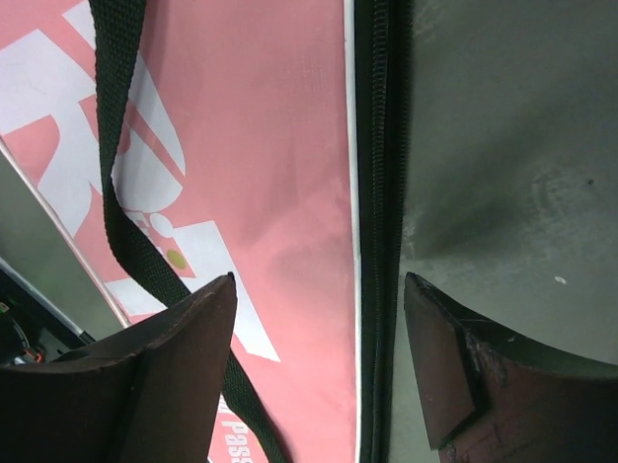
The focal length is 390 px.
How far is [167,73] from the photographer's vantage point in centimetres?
14.3

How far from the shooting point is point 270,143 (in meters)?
0.145

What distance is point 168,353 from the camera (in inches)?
3.34

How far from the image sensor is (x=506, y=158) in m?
0.125

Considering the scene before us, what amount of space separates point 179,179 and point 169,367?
100 mm

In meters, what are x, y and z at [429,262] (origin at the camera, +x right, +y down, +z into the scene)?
(0.049, 0.012, 0.156)

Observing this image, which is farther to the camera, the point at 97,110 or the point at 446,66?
the point at 97,110

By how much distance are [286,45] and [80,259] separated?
17.8 cm

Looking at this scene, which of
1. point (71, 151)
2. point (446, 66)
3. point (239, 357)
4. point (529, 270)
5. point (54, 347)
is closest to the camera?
point (446, 66)

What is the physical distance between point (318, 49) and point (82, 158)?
126 millimetres

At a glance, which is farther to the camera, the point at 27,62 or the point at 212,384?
the point at 27,62

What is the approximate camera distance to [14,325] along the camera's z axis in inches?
11.07

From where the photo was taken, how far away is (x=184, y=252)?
0.619 feet

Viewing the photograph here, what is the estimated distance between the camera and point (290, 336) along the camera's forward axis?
193 mm

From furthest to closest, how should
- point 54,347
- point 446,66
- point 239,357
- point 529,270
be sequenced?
point 54,347
point 239,357
point 529,270
point 446,66

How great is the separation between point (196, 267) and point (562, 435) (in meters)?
0.165

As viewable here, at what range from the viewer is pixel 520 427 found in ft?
0.199

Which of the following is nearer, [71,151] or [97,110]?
[97,110]

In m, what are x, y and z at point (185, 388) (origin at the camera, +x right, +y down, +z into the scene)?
(-0.031, 0.039, 0.096)

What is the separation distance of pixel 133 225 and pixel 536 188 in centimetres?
17.4

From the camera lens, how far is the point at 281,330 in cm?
19.3

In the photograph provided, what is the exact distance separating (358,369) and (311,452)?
3.58 inches

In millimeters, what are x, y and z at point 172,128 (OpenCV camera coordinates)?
(-55, -41, 155)
